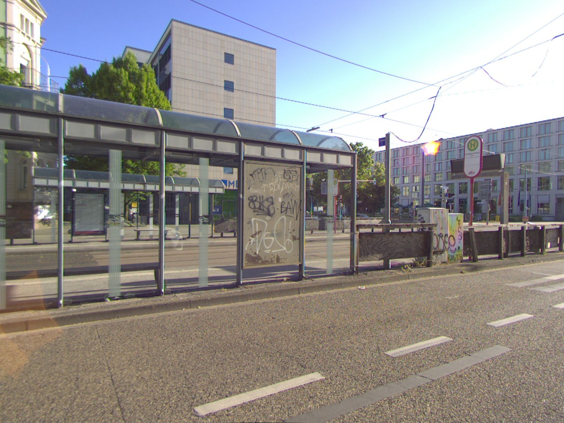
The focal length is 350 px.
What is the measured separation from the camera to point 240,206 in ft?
20.0

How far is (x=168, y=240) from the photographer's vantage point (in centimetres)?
1466

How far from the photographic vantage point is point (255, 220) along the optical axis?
634cm

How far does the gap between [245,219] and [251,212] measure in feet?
0.62

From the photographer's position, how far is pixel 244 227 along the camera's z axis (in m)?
6.14

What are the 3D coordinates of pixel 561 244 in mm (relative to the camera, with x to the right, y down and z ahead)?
(11493, 1313, 14888)

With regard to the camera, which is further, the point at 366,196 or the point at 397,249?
the point at 366,196

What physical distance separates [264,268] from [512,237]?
9008 mm

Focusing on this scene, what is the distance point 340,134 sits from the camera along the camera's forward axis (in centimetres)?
791

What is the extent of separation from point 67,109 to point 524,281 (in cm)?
893

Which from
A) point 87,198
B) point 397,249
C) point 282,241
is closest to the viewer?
point 282,241

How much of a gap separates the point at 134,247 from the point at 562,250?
15.5m

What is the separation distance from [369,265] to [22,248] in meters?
11.6

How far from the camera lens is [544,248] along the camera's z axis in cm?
1294

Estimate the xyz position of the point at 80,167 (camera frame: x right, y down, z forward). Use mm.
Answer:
(-18983, -3953, 31830)

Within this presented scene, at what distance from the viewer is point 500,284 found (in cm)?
713

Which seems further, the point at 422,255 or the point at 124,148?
the point at 422,255

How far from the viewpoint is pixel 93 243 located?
1309 cm

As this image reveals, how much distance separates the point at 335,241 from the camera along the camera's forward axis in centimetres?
1705

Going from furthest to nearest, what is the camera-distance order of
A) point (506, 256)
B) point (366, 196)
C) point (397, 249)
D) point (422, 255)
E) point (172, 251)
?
point (366, 196) → point (172, 251) → point (506, 256) → point (422, 255) → point (397, 249)

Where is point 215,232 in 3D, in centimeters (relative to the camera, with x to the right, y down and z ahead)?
(-369, 112, 1887)

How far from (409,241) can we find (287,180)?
390 centimetres

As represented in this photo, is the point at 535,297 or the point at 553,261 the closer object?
the point at 535,297
